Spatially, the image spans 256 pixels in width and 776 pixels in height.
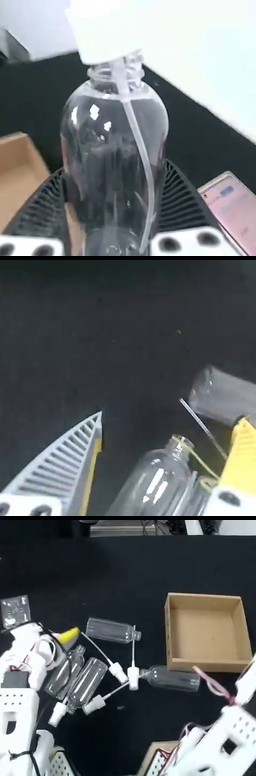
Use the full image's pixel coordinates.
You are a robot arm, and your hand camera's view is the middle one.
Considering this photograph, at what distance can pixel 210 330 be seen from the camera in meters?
0.255

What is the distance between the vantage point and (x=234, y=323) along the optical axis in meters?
0.262

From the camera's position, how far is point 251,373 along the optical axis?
243 mm

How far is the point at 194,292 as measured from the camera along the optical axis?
0.888ft

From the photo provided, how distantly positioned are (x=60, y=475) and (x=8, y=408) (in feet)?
0.443

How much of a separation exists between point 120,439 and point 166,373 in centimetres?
7.6

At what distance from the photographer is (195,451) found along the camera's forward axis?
0.684 ft

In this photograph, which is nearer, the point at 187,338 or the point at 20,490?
the point at 20,490

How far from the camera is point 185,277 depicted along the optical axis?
279 mm

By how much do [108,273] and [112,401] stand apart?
0.148 metres

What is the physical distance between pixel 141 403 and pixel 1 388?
0.120 m

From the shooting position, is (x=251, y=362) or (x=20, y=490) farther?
(x=251, y=362)

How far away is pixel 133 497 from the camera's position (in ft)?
0.557

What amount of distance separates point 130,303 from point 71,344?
0.077 meters

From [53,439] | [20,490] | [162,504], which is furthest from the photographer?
[53,439]

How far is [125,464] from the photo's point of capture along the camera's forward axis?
19.8cm

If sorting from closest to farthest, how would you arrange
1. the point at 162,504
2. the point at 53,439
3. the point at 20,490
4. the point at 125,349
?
the point at 20,490 < the point at 162,504 < the point at 53,439 < the point at 125,349

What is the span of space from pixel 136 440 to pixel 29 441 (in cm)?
8.7

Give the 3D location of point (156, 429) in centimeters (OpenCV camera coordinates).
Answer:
(2.5, 3.6, 21.1)

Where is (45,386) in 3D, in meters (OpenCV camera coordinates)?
(-0.071, -0.002, 0.212)

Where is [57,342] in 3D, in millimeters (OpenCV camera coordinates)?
(-66, -43, 228)

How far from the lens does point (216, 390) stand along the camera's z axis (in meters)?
0.190

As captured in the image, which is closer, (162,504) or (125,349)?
(162,504)
